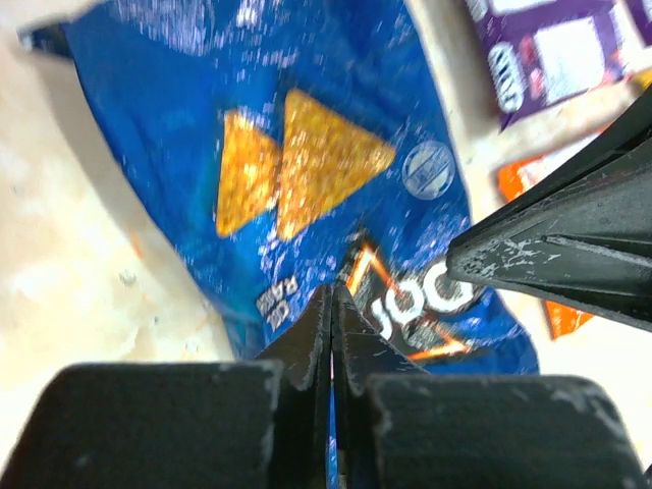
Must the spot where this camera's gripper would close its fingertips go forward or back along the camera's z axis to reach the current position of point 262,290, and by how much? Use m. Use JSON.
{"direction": "forward", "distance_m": 0.047}

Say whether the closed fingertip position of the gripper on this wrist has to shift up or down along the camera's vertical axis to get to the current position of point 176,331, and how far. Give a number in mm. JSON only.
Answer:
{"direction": "down", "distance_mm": 25}

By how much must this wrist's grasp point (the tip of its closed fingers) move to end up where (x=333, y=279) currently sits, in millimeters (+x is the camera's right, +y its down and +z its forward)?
(0, -1, 61)

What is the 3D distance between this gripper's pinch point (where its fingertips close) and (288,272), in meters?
0.059

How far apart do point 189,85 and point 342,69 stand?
8.0 cm

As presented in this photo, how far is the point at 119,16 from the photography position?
6.69 inches

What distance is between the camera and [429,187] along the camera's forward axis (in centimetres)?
21.9

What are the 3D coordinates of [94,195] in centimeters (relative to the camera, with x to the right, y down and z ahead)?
(-11.4, -2.4, 19.0)

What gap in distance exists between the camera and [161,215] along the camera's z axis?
17.3cm

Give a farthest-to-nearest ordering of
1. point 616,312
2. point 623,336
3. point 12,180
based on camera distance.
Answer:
point 623,336 > point 12,180 > point 616,312

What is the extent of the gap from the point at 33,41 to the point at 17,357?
0.474 ft

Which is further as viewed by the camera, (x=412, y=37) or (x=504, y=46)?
(x=504, y=46)

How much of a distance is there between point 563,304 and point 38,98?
0.241m

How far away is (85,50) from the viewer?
0.159 m

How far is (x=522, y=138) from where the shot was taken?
0.959 feet

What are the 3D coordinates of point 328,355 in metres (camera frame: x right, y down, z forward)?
(-0.001, 0.024, 0.088)

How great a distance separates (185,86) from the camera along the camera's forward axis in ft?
0.603

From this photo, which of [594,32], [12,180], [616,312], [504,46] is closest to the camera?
[616,312]

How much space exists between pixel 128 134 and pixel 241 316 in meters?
0.093

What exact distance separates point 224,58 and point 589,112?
292mm

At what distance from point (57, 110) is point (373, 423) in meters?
0.217

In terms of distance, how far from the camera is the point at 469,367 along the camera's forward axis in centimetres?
23.5

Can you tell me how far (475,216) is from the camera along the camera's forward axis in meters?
0.274

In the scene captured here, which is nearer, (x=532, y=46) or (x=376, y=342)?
(x=376, y=342)

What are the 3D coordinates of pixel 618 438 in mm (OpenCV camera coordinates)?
(22, 15, 31)

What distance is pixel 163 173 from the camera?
0.174 m

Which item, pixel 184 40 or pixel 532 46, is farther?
pixel 532 46
